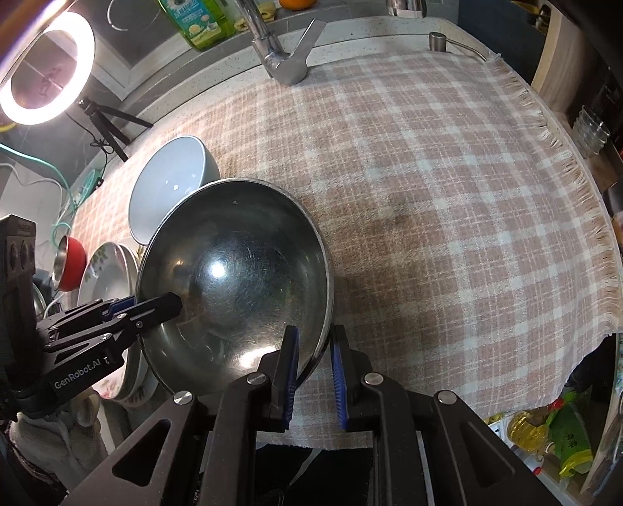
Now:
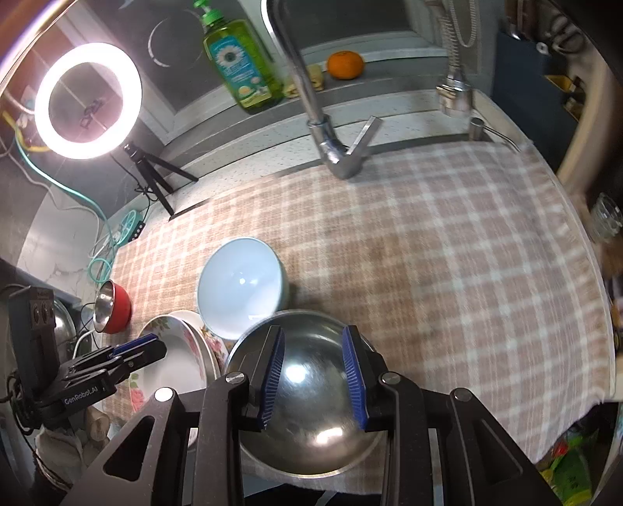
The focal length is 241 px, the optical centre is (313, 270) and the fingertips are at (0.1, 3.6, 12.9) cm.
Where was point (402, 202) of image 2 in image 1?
[352, 96]
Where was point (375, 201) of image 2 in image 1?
[322, 98]
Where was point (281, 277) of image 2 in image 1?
[206, 160]
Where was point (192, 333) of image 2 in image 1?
[123, 252]
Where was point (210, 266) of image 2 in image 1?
[142, 178]
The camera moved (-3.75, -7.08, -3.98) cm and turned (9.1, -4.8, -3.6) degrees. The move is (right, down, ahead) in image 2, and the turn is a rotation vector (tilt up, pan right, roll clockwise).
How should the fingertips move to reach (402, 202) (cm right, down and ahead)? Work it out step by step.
Match in image 1: (352, 96)
Lens distortion: too large to triangulate
Estimated depth ≈ 27.8 cm
Right of the camera ≈ 11.2 cm
Down from the camera ≈ -8.5 cm
From the fingertips = (right, down, depth) − fingertips = (11.2, -8.5, 27.8) − (0.1, 3.6, 12.9) = (11.1, -12.1, 14.9) cm
Would closing now pinch that exact spot? no
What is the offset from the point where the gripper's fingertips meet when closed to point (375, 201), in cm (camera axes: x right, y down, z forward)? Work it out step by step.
Match in image 1: (322, 98)
Lens distortion: too large to triangulate
Estimated depth ≈ 28.9 cm
Right of the camera ≈ 8.0 cm
Down from the camera ≈ -8.7 cm
From the fingertips = (right, down, depth) − fingertips = (8.0, -8.7, 28.9) − (0.1, 3.6, 12.9) = (7.9, -12.3, 16.0) cm
Would closing now pinch that exact spot? no
